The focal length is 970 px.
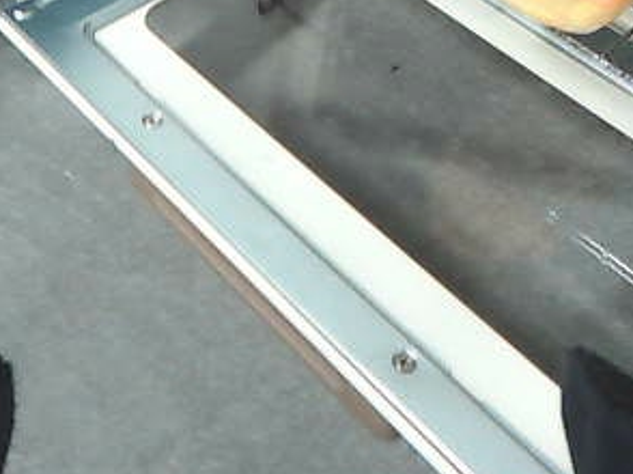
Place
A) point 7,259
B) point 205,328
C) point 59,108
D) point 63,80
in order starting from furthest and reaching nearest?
point 59,108, point 7,259, point 205,328, point 63,80

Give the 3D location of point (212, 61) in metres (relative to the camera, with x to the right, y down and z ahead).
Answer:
(-0.046, -0.077, 0.418)

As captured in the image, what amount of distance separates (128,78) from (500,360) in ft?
0.524

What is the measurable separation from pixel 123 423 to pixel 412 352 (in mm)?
120

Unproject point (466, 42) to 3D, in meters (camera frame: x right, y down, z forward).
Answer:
(0.063, -0.082, 0.403)

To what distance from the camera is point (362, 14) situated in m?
0.418

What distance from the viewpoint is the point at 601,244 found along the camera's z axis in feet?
1.157

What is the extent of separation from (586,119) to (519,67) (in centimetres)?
3.5

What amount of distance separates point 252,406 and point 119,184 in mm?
112

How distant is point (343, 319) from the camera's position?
288 mm

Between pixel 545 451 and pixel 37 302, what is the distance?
7.98 inches

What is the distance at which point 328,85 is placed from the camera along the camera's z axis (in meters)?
0.402

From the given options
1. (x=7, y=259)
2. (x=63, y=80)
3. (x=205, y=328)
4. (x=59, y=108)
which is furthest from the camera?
(x=59, y=108)

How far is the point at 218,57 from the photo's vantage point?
1.372 feet

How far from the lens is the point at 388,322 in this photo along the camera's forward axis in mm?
288

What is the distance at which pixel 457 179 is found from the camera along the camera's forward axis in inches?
14.69

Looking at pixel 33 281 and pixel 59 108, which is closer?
pixel 33 281

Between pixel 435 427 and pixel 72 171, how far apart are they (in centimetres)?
20.4

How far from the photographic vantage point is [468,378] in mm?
278

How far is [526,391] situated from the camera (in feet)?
0.906

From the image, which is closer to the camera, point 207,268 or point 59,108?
point 207,268

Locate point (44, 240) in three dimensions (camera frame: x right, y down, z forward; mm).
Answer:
(-109, 1, 387)

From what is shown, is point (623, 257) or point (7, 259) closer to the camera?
point (623, 257)
